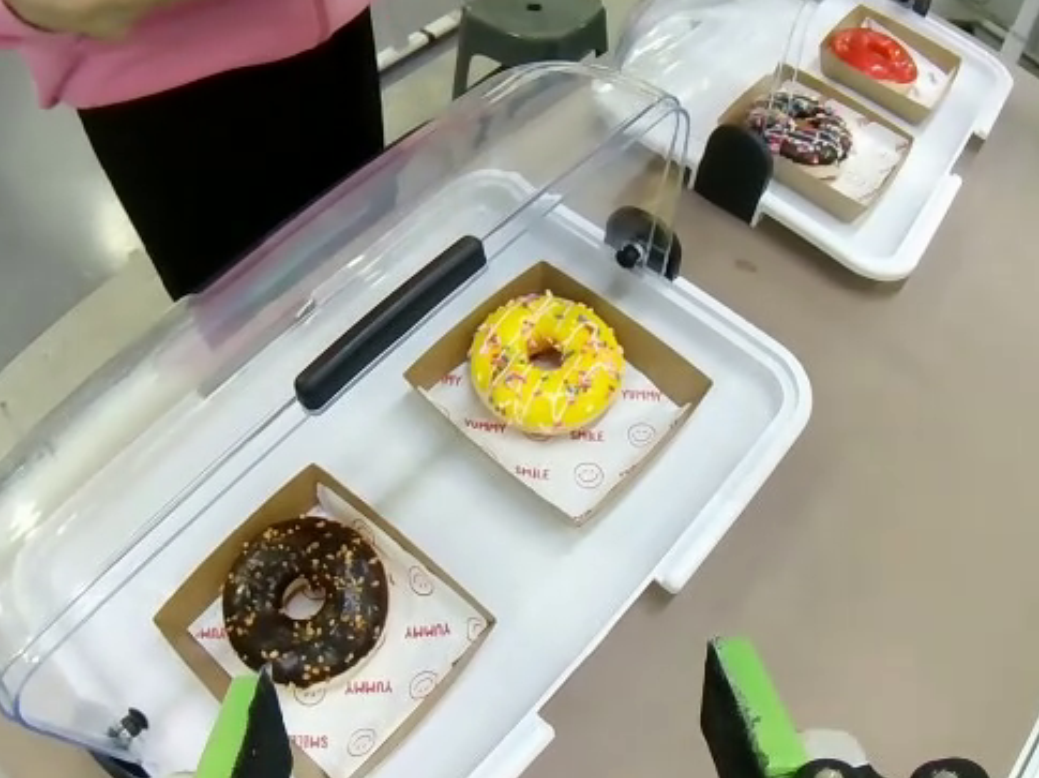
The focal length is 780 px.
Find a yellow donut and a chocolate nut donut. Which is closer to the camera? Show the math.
Yellow donut: at (540, 395), depth ≈ 45.2 cm
Chocolate nut donut: at (311, 554), depth ≈ 40.8 cm
Depths: 40.8 < 45.2
Answer: chocolate nut donut
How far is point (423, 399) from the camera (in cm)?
48.7
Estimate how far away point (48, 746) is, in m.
0.39
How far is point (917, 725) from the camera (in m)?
0.39
